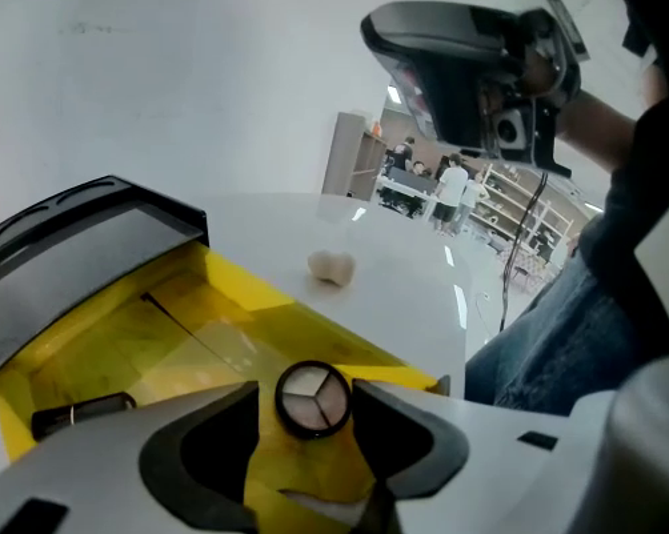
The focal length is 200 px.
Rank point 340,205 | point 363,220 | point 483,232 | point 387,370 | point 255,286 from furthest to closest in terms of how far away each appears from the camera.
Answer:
point 483,232, point 340,205, point 363,220, point 255,286, point 387,370

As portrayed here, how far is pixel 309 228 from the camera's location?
0.354 m

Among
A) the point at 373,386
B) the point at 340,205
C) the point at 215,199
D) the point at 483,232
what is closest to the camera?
the point at 373,386

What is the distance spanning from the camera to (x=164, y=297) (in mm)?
146

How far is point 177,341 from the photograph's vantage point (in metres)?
0.121

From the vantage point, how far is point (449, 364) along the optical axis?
18.1cm

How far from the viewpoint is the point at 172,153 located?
11.36 inches

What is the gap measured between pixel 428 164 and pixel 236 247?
16.782 feet

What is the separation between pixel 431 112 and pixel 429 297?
0.223 metres

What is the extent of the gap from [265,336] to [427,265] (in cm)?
31.0

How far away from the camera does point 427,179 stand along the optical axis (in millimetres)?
3542

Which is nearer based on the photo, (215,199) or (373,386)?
(373,386)

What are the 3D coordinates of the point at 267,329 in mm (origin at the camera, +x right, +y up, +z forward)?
(-55, -52, 155)

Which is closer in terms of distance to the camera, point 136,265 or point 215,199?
point 136,265

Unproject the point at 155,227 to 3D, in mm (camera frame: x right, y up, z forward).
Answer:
(-160, 40, 140)

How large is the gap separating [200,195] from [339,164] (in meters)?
0.778

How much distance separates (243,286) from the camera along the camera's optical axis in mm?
155

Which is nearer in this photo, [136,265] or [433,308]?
[136,265]

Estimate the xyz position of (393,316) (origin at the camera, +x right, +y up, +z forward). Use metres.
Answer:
(0.068, -0.055, 0.222)

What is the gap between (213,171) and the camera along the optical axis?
0.403 meters

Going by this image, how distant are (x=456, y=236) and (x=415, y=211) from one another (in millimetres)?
1227

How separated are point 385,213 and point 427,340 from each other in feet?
1.434

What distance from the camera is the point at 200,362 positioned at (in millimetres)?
117
